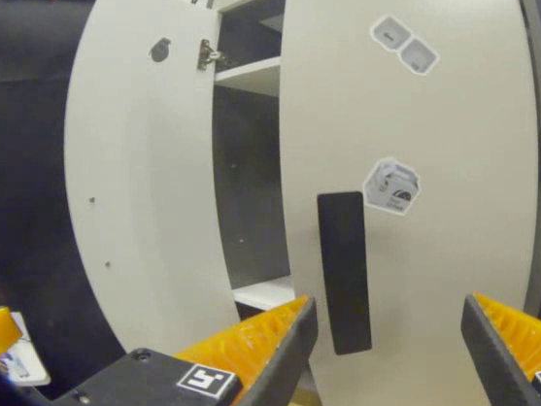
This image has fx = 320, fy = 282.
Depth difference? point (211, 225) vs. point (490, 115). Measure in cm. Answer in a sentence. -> Along the optical axis, point (211, 225) is offset behind point (490, 115) by 31.4cm.
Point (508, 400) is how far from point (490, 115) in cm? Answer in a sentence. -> Going straight from point (490, 115) to point (508, 400) covers 27.9cm.
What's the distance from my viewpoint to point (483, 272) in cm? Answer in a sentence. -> The range from the camera to point (483, 272) is 25.6cm.
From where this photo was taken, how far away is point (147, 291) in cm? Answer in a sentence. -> Seen from the camera, point (147, 291) lies at a depth of 43.6cm.
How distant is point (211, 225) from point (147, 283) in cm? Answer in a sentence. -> A string stretched from point (147, 283) to point (211, 225) would measure 16.6cm.
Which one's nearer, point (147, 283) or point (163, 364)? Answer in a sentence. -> Out of point (147, 283) and point (163, 364), closest to the camera is point (163, 364).
